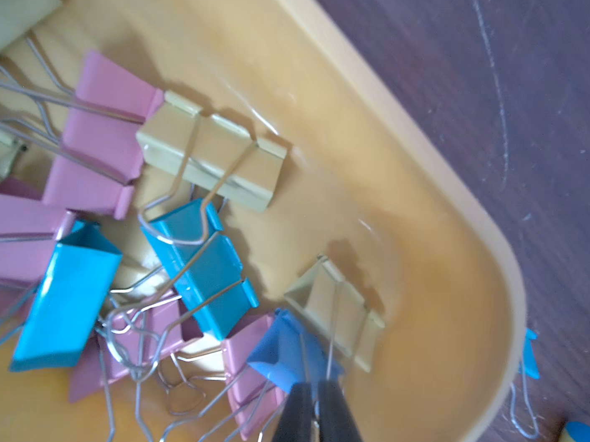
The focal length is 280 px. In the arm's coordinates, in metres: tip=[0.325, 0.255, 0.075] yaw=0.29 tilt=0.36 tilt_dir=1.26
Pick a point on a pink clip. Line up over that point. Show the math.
Pink clip: pixel (97, 137)
Spot straight below the gripper: (286, 343)
Offset right in the picture: about -0.071 m
Offset up in the picture: about 0.083 m
Picture right, in the arm's axes = (cos(yaw), sin(yaw)) = (cos(0.29), sin(0.29)) = (0.958, 0.286)
Picture up, in the arm's axes = (-sin(yaw), cos(yaw)) = (-0.286, 0.958)
Move = offset right * picture right + offset up * picture up = -0.071 * (0.958, 0.286) + 0.083 * (-0.286, 0.958) = (-0.092, 0.059) m
New position = tip + move = (0.325, 0.255) + (-0.092, 0.059) = (0.233, 0.314) m
Distance to move = sqrt((-0.092)^2 + 0.059^2) = 0.109 m
Lined up before moving (within 0.02 m)? 0.109 >= 0.02, so no
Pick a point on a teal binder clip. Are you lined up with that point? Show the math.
Teal binder clip: pixel (86, 259)
Spot straight below the gripper: (286, 343)
Offset right in the picture: about -0.078 m
Offset up in the picture: about 0.040 m
Picture right, in the arm's axes = (cos(yaw), sin(yaw)) = (cos(0.29), sin(0.29)) = (0.958, 0.286)
Picture up, in the arm's axes = (-sin(yaw), cos(yaw)) = (-0.286, 0.958)
Move = offset right * picture right + offset up * picture up = -0.078 * (0.958, 0.286) + 0.040 * (-0.286, 0.958) = (-0.086, 0.016) m
New position = tip + move = (0.325, 0.255) + (-0.086, 0.016) = (0.239, 0.271) m
Distance to move = sqrt((-0.086)^2 + 0.016^2) = 0.087 m
Lined up (within 0.02 m)? 0.087 >= 0.02, so no
